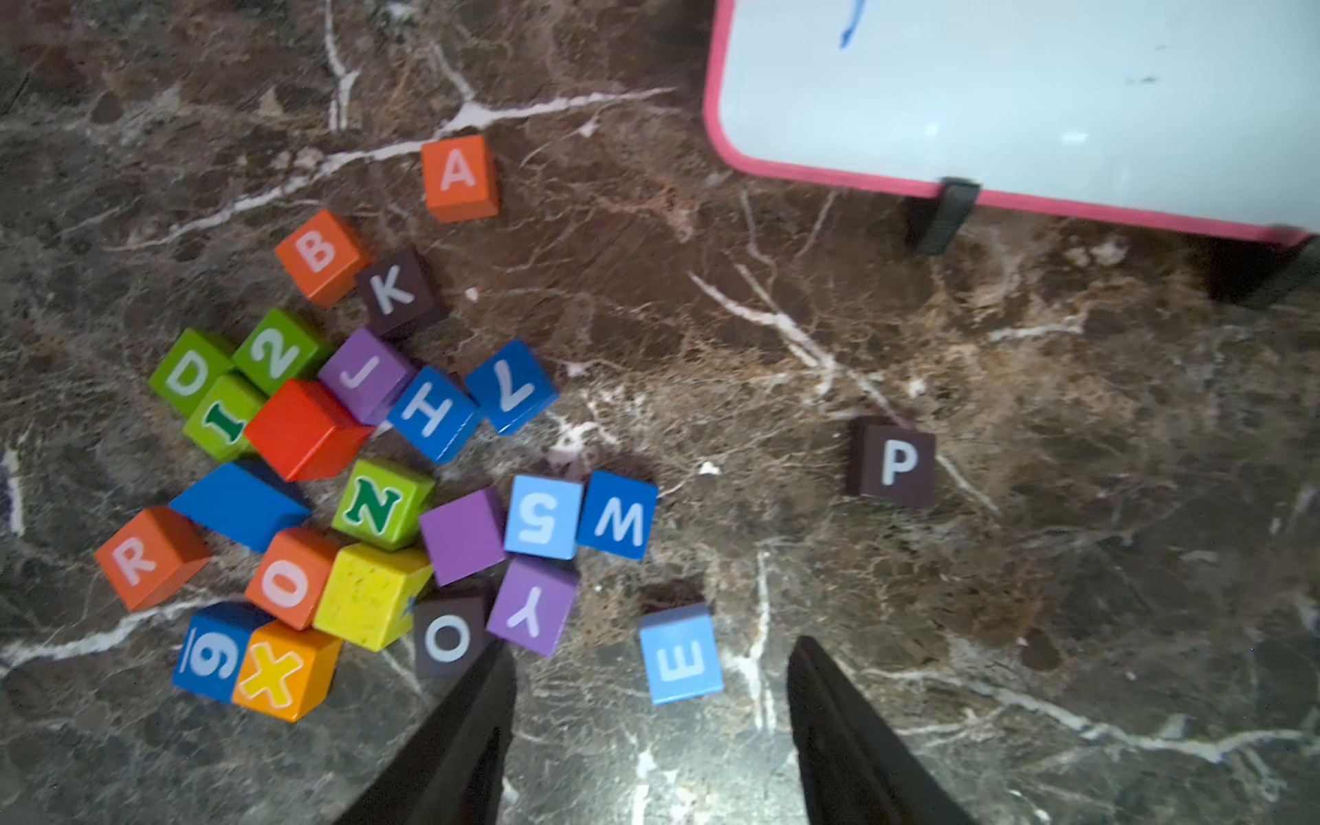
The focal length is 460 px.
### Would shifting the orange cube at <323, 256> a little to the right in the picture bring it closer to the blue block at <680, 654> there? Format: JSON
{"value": "yes"}

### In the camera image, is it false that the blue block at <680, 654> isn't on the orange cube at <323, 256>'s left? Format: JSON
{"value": "no"}

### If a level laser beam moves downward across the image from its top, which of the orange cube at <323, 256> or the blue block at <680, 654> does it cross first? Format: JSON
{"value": "the orange cube"}

